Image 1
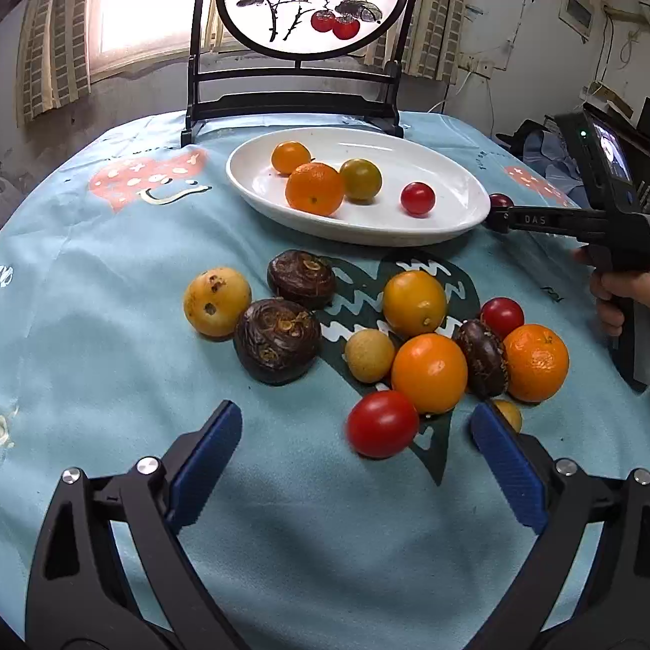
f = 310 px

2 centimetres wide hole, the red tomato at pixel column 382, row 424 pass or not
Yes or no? no
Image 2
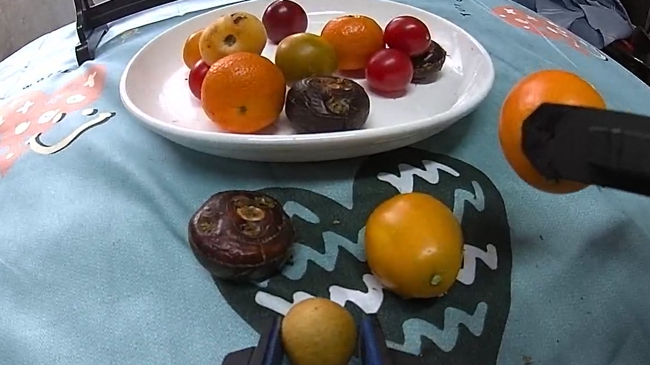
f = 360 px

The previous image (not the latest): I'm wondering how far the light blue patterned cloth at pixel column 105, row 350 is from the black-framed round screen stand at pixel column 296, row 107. 47.4 centimetres
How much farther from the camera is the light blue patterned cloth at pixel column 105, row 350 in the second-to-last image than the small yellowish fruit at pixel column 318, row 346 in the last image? 2.7 centimetres
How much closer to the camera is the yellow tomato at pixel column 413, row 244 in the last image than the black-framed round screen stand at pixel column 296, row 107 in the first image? 30.9 centimetres
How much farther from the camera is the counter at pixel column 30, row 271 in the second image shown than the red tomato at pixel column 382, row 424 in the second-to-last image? 2.0 centimetres
